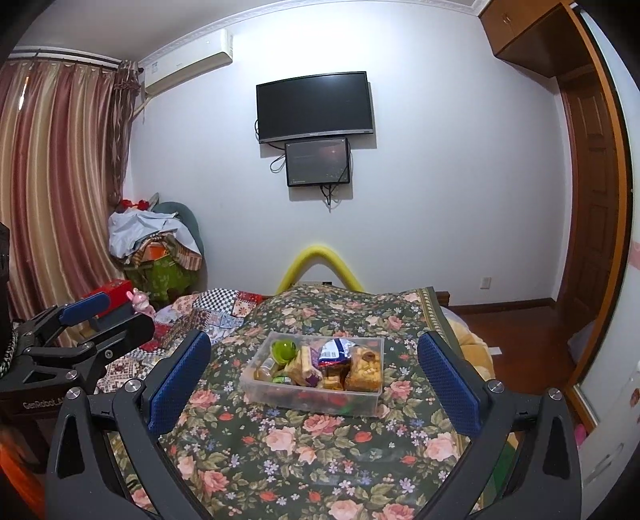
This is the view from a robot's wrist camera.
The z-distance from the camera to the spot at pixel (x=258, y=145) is 1.51 m.
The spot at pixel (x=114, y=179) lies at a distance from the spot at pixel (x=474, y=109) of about 2.82 m.
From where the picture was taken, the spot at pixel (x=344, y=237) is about 1.62 m away.
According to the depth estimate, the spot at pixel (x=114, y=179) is 1.50 m from the camera.
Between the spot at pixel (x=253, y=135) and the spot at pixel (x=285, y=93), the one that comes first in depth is the spot at pixel (x=285, y=93).
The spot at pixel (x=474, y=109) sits 1.16 m from the camera.
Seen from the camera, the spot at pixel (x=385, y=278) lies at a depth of 1.66 m.
